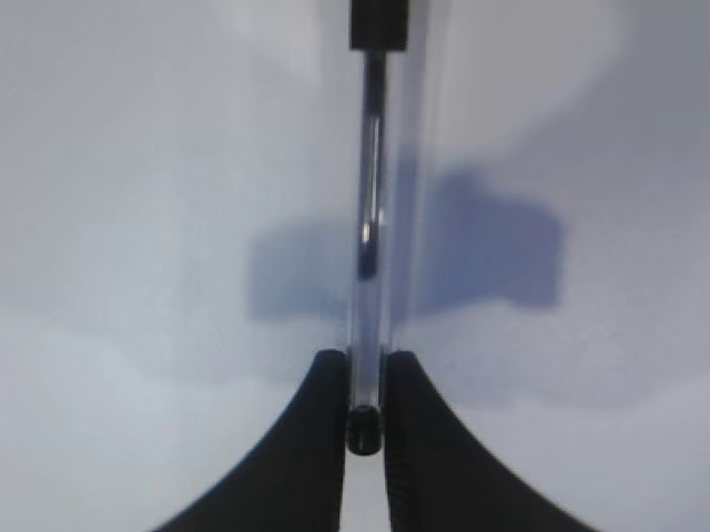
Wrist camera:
Question: Measure the straight-line distance from point <571, 439> to point <537, 395>. Use cm.
Answer: 1.5 cm

Question: Where along the depth axis is point <224, 144>, counting from the camera?
[a] 12.3 cm [b] 7.1 cm
Answer: [a] 12.3 cm

Question: Q: distance between point <239, 266> and point <696, 154>?
[a] 7.5 cm [b] 10.5 cm
Answer: [b] 10.5 cm

Question: Point <224, 144> and point <397, 121>: distance?
[a] 7.5 cm [b] 14.4 cm [c] 2.0 cm [d] 3.9 cm
Answer: [d] 3.9 cm

Question: Give the depth of point <397, 121> relative to the camera.
[a] 24.3 cm [b] 12.0 cm [c] 5.9 cm [d] 2.9 cm
Answer: [b] 12.0 cm

